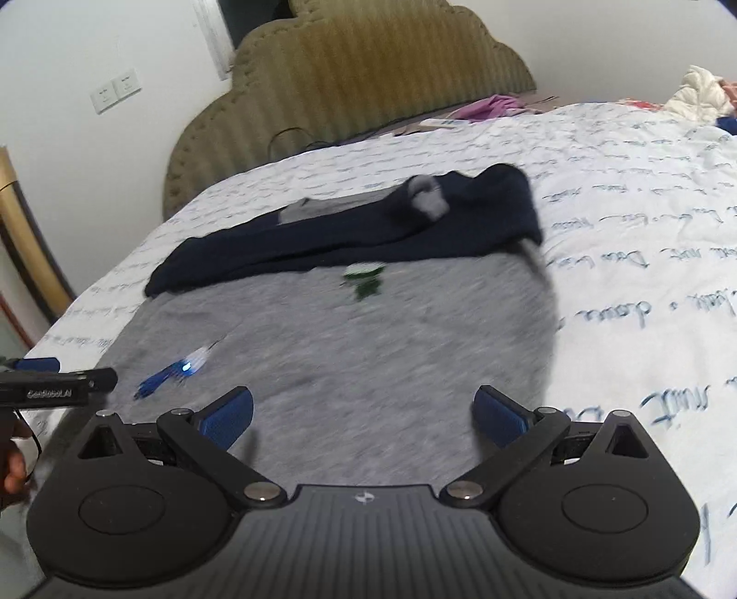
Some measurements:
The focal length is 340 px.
The olive padded headboard at 359,83 and the surface at 523,49 are 127.6 cm apart.
The surface at 225,173 and the surface at 341,159 are 55.6 cm apart.
The surface at 150,442 and the surface at 428,20 are 174.4 cm apart.
The surface at 361,184 and the surface at 492,213 are 26.7 cm apart.
The olive padded headboard at 359,83 is at a depth of 113.2 cm.
Of the surface at 341,159 and the surface at 225,173, the one nearer the lens is the surface at 341,159.
